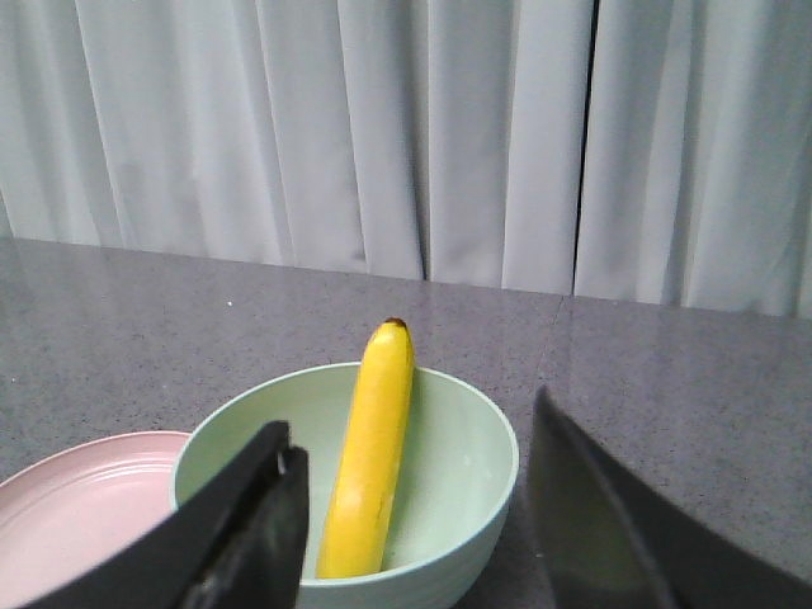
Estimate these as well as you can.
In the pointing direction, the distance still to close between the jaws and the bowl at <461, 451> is 26.2 centimetres.
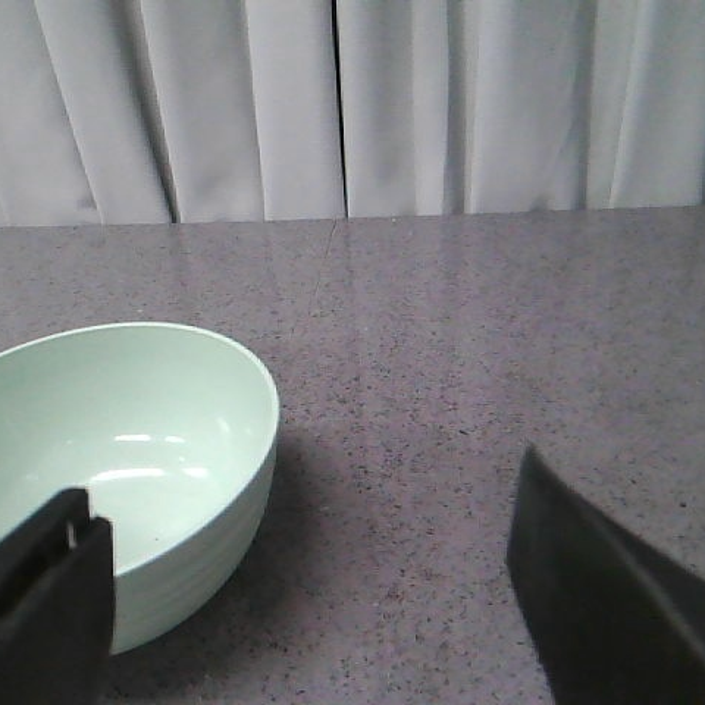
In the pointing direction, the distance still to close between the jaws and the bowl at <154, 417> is 29.9 centimetres.
